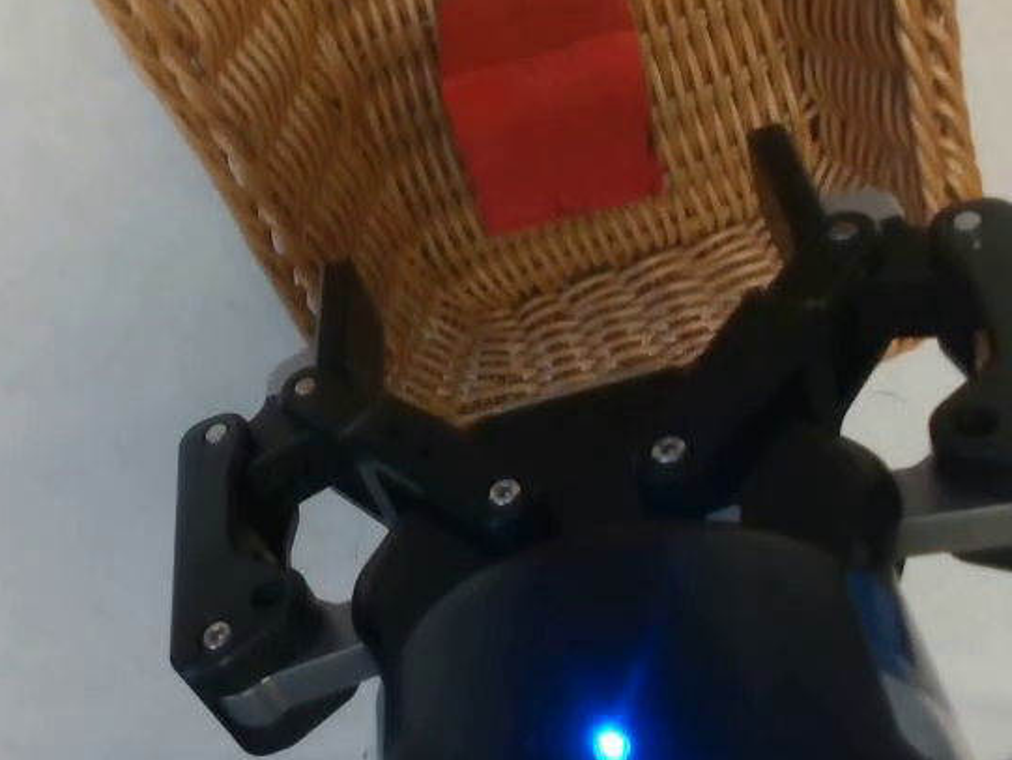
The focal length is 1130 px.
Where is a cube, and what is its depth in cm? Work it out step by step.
Pixel: (547, 100)
Edges: (447, 123), (647, 66)
Span in the image = √((647 − 447)² + (123 − 66)²) = 208 px
Actual span ≈ 5.0 cm
Depth = focal length × actual span ÷ span in the image = 1130 × 5.0 ÷ 208 = 27.2 cm
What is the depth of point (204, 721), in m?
0.603
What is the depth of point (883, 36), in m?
0.286
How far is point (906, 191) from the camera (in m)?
0.322
